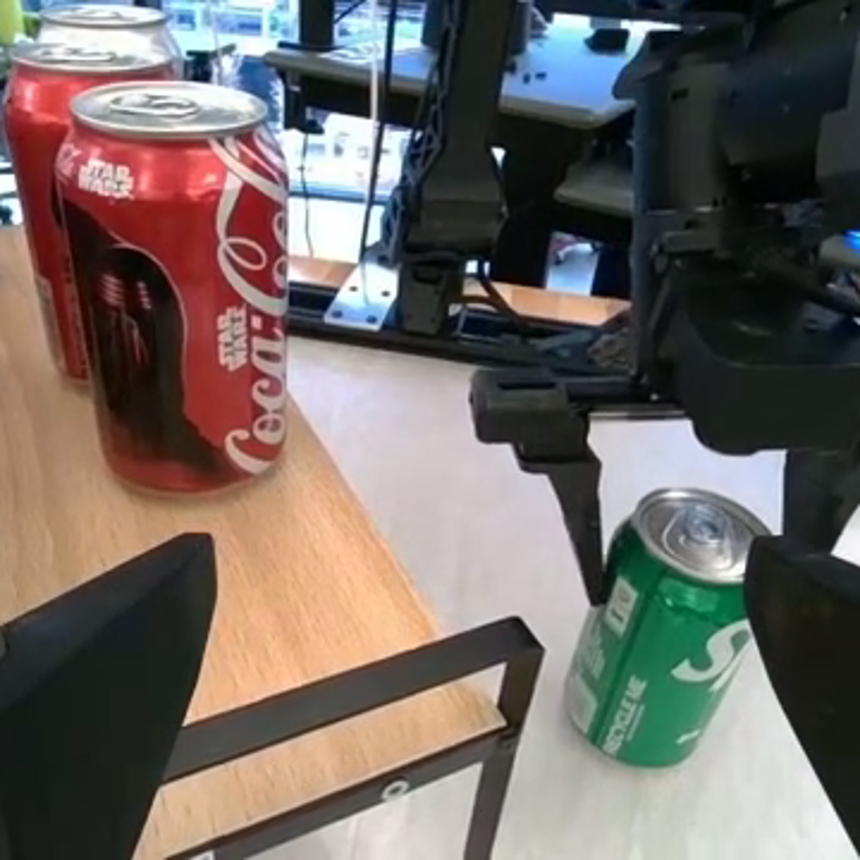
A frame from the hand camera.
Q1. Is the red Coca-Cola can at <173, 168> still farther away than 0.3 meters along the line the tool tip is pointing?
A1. no

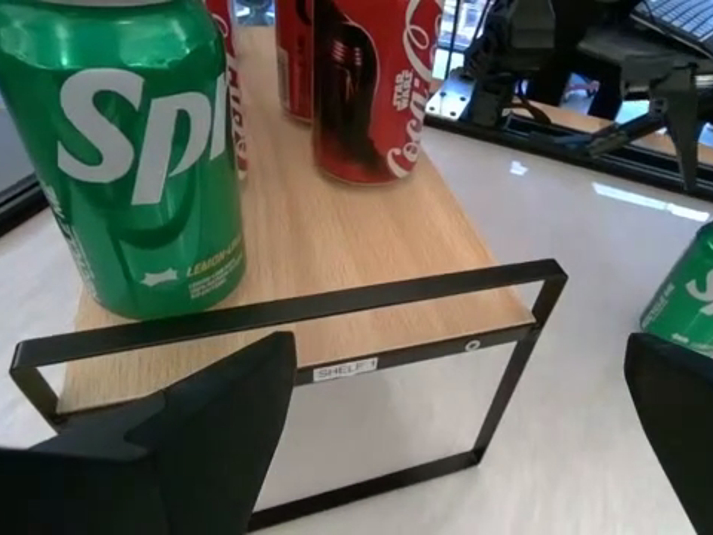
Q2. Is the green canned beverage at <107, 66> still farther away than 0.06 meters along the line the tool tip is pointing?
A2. no

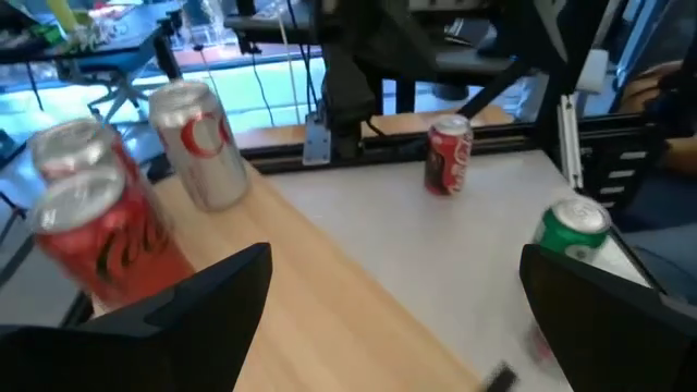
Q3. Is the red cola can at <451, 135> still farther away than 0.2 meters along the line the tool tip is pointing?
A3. yes

